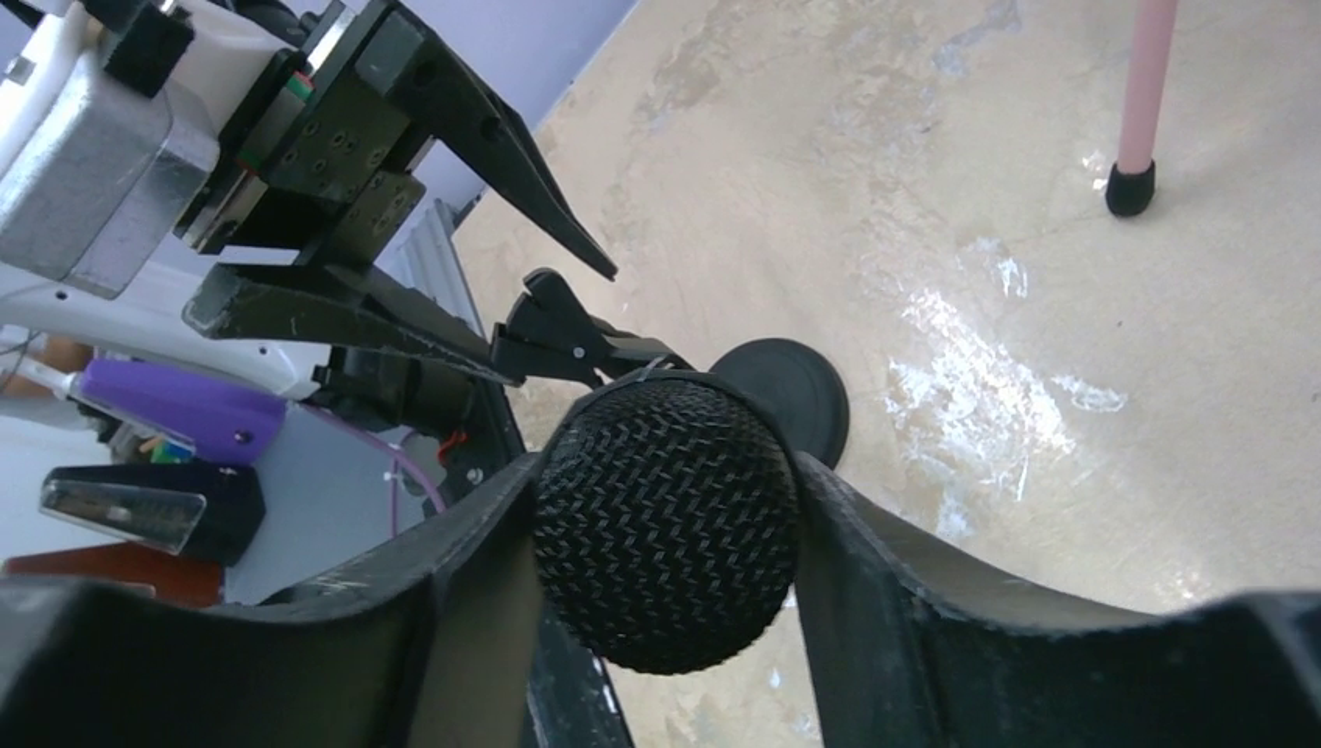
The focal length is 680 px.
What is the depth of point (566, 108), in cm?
68.8
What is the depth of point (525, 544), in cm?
11.6
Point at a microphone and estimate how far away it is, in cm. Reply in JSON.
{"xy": [667, 483], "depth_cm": 11.3}
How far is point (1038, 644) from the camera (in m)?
0.048
